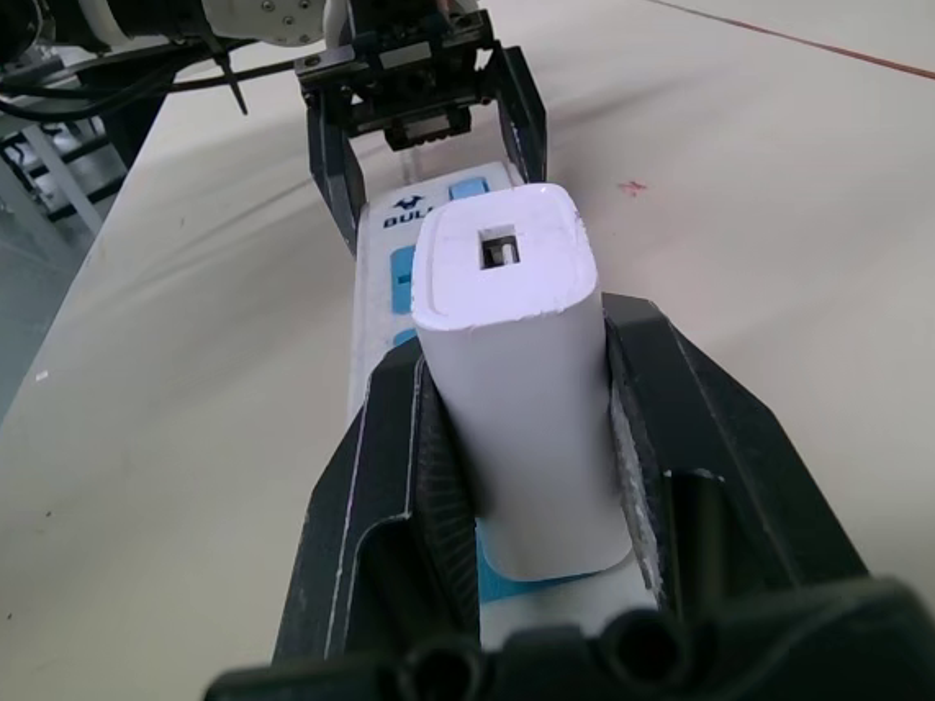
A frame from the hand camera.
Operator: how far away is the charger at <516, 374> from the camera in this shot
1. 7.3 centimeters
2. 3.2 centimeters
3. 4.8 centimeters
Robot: 1
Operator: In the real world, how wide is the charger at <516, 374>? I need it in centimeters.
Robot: 1.9 centimeters.
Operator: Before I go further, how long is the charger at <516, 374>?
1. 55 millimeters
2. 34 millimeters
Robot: 1
